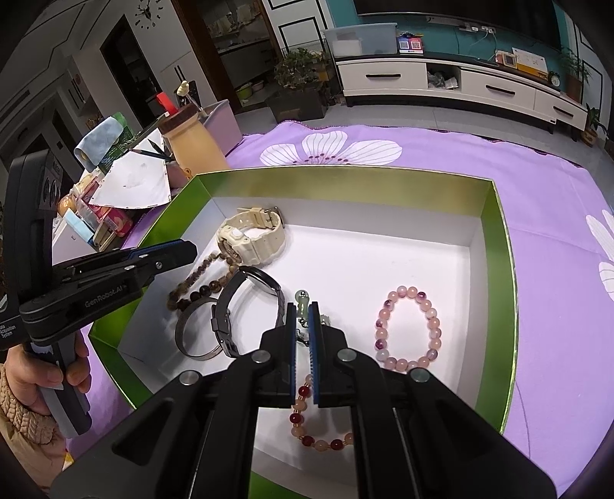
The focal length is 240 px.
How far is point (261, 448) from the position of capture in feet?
0.393

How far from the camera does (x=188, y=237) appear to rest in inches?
9.34

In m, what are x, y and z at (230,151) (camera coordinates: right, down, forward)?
(-0.144, -0.194, 0.425)

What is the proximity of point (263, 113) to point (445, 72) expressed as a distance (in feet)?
5.303

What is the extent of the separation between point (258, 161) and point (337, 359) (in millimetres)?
349

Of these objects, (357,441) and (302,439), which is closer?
(357,441)

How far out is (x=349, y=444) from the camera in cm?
10.9

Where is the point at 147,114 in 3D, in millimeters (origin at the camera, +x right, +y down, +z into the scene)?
(-2497, -2150, 2693)

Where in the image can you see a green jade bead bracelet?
(301, 303)

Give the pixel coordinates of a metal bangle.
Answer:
(195, 334)

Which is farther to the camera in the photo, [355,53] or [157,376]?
[355,53]

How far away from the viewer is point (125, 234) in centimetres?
37.8

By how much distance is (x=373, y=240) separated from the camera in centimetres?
20.2

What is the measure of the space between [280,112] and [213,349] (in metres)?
1.733

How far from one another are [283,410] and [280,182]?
18.1 cm

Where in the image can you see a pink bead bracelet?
[408, 329]

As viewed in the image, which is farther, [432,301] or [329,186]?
[329,186]

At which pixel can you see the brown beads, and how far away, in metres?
(200, 284), 0.230 metres

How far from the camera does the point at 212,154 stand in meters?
0.309

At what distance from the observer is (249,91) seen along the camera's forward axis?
8.488ft

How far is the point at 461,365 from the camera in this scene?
118 millimetres

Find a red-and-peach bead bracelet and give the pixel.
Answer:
(318, 444)
